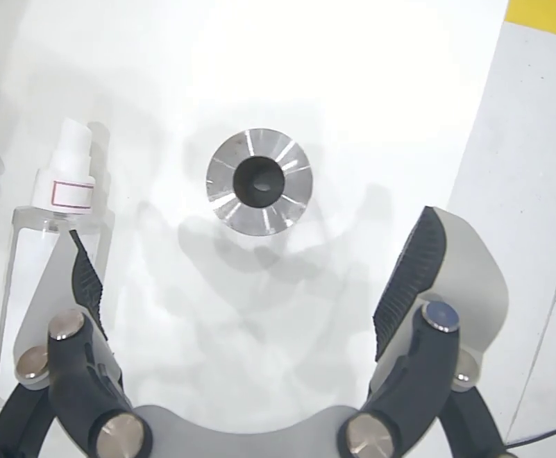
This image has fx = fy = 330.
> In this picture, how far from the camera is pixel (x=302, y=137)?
Depth: 17.1 centimeters.
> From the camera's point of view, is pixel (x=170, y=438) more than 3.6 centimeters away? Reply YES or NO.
YES
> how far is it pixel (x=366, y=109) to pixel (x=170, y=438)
Straight line: 15.5 centimeters.
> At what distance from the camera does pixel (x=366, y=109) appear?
It's about 16.7 centimeters away.
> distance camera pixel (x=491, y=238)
Roughly 73.9 centimeters from the viewpoint.
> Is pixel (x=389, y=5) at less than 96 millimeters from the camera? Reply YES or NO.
NO
